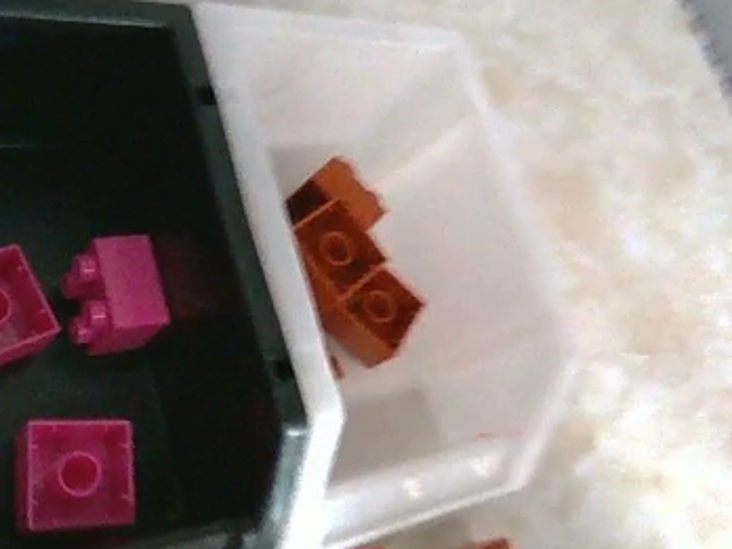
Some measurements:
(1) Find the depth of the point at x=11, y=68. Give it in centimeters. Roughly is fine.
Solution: approximately 25 cm
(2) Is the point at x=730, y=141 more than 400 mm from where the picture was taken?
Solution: yep
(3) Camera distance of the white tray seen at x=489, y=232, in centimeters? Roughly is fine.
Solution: approximately 33 cm
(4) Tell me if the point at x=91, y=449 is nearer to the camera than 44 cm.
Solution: yep
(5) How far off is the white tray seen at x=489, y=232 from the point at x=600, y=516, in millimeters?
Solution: approximately 159 mm
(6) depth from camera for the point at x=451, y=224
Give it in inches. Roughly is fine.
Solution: approximately 13 in
